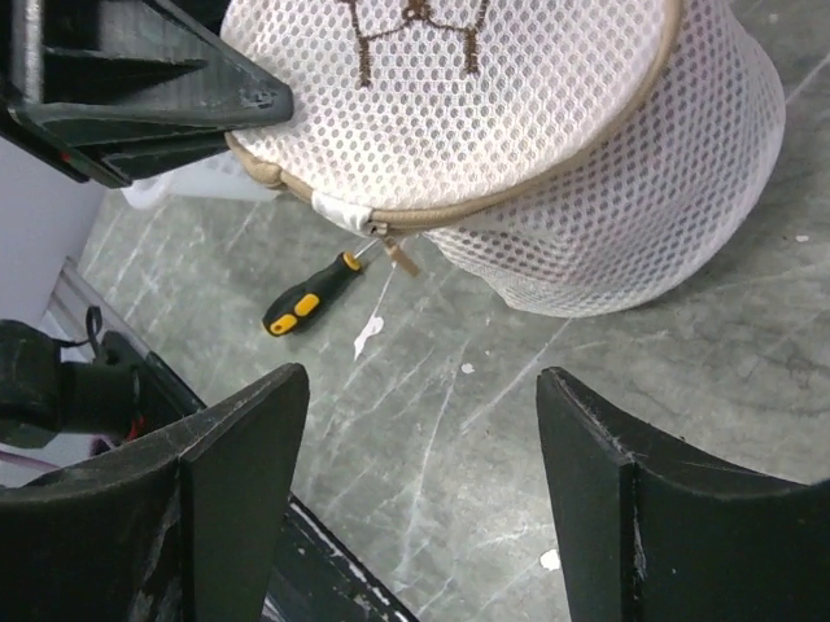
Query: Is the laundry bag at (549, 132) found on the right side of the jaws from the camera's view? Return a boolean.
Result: True
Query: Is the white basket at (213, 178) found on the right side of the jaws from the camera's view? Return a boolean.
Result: False
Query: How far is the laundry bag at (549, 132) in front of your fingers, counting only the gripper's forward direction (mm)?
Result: Approx. 75 millimeters.
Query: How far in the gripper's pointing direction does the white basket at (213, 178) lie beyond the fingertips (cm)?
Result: Approx. 25.0 centimeters.
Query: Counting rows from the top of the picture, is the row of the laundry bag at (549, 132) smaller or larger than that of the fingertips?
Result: Smaller.
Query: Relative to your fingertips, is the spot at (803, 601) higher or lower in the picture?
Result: Lower.
